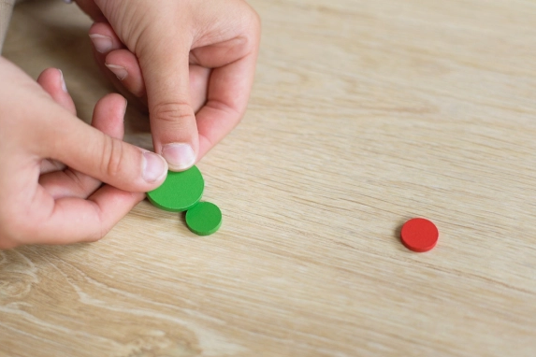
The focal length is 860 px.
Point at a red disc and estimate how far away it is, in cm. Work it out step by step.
Location: (419, 235)
Opposite edges: (401, 232), (437, 237)
Size in the image = sqrt((437 - 401)**2 + (237 - 232)**2) = 36 px
Physical size ~ 1.4 cm
Distance = focal length * physical size / size in the image = 860 * 1.4 / 36 = 33.4 cm
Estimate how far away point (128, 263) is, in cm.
33.3
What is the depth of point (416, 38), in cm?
41.4
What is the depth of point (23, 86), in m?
0.312
